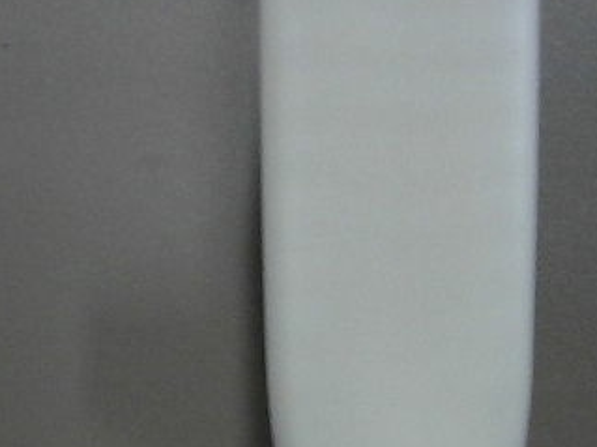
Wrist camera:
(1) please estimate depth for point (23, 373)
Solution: 22.0 cm
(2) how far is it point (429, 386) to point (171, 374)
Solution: 13.6 cm
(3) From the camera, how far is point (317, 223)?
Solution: 9.5 cm
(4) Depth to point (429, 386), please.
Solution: 9.0 cm
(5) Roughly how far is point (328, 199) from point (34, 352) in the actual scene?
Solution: 14.8 cm
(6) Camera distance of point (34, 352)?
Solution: 22.0 cm
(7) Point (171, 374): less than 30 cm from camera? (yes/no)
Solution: Yes
